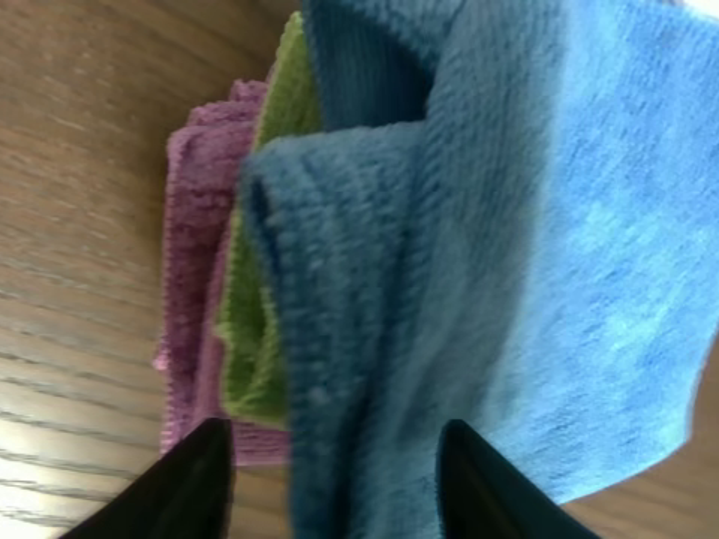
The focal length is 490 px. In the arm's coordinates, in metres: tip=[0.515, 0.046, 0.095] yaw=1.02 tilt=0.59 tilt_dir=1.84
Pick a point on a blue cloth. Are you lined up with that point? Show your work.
Blue cloth: at (504, 232)
Going straight down, the gripper lands at: (323, 442)
Error right in the image ≈ 0.033 m
Error up in the image ≈ 0.042 m
Image right, in the arm's axes = (cos(yaw), sin(yaw)) = (cos(1.02), sin(1.02)) = (0.523, 0.852)
Image up, in the arm's axes = (-sin(yaw), cos(yaw)) = (-0.852, 0.523)
Move = error right * image right + error up * image up = 0.033 * (0.523, 0.852) + 0.042 * (-0.852, 0.523) = (-0.019, 0.050) m
Target = tip + move = (0.515, 0.046) + (-0.019, 0.050) = (0.496, 0.096) m
Distance to move = sqrt((-0.019)^2 + 0.050^2) = 0.053 m
Lined up (within 0.02 m)? 0.053 >= 0.02, so no
